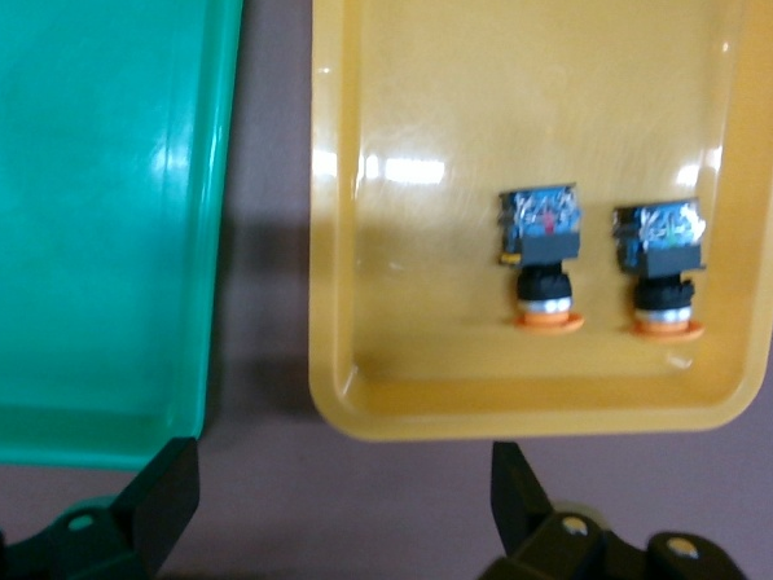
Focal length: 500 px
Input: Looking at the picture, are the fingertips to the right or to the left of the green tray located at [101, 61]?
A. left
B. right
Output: B
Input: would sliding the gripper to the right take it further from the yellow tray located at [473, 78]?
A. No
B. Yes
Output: A
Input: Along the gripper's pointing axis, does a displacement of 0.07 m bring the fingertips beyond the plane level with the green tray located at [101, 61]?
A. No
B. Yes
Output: A
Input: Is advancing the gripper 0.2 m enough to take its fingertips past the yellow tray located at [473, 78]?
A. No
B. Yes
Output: B
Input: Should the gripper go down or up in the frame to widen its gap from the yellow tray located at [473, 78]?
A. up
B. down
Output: B
